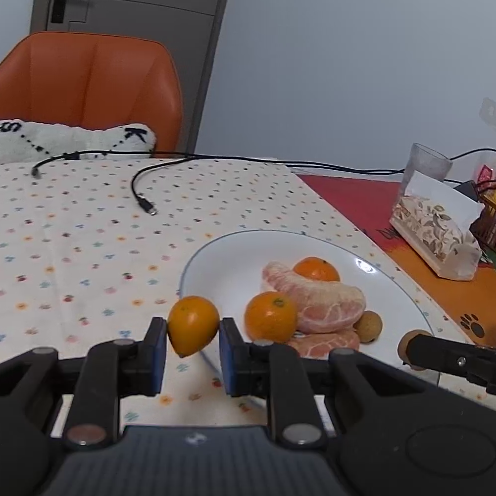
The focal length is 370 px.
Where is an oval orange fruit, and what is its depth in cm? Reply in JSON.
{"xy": [272, 314], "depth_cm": 24.2}
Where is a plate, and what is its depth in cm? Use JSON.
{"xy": [224, 271], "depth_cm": 29.3}
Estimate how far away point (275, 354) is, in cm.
9.9
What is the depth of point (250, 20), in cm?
138.5
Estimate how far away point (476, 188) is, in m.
0.521
